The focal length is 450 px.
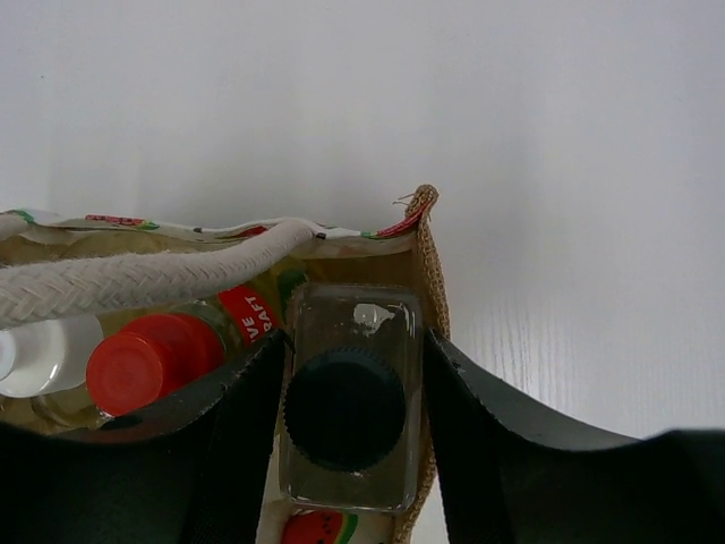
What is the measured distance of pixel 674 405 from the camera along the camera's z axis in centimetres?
28.4

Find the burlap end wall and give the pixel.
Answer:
(428,266)

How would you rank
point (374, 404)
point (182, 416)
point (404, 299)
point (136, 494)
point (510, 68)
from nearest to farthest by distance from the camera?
point (136, 494), point (182, 416), point (374, 404), point (404, 299), point (510, 68)

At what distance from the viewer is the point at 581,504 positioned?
4.6 centimetres

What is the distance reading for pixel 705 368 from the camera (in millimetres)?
284

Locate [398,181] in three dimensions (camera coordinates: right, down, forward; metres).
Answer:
(0.025, -0.065, 0.310)

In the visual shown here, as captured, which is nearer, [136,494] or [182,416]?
[136,494]

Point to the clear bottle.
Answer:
[351, 323]

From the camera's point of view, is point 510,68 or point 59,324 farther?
point 510,68

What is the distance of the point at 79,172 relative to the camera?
1.082 feet

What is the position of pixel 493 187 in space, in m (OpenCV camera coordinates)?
(0.090, -0.061, 0.304)

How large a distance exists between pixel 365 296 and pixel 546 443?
0.301 ft

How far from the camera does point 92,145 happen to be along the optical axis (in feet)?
1.085

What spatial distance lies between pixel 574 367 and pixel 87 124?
1.286 ft

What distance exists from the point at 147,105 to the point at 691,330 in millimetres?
412

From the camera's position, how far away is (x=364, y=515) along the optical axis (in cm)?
15.1

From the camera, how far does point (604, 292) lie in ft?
0.960

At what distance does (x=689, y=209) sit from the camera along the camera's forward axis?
0.293 meters

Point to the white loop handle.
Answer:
(147, 281)

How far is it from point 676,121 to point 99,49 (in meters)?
0.423
